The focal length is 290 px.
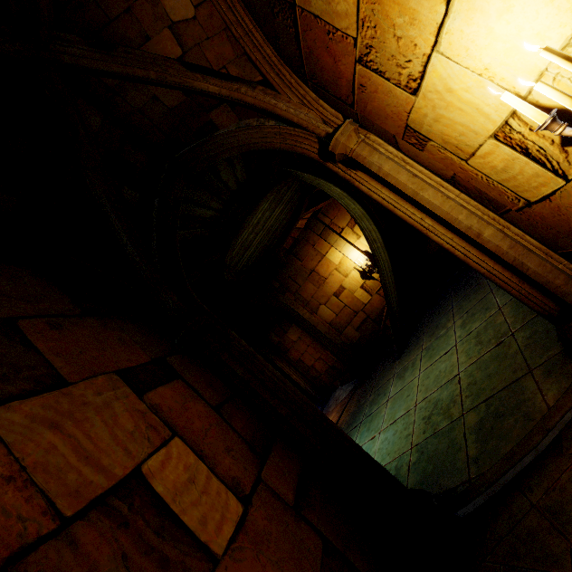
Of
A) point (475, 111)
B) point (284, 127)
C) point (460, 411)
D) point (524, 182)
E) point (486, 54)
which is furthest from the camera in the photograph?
point (460, 411)

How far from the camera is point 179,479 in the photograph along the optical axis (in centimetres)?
197

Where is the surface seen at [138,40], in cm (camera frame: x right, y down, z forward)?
(-145, -243, 286)

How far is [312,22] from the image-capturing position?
8.01ft

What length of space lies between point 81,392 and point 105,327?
941 mm

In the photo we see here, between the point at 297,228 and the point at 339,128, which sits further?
the point at 297,228

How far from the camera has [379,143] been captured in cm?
330

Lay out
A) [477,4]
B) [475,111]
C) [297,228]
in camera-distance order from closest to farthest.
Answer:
[477,4] → [475,111] → [297,228]

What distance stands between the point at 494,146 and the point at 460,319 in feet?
18.6

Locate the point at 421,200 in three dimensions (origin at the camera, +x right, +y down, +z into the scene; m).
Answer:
(1.48, -0.94, 3.16)

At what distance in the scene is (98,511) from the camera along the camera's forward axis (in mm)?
1493

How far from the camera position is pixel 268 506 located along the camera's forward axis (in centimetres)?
230

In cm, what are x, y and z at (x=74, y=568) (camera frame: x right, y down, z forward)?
(-91, 122, 126)

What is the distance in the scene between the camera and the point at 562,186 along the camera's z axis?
215cm

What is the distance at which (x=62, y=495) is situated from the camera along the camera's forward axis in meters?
1.45

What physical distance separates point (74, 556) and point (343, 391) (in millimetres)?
11986

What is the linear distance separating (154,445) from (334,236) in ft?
34.8

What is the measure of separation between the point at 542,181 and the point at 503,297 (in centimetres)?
444

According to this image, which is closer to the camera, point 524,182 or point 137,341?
point 524,182

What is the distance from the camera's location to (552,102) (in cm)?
171

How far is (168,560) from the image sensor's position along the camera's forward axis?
1.52 metres

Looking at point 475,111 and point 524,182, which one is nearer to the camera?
point 475,111

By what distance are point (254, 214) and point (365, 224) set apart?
323cm
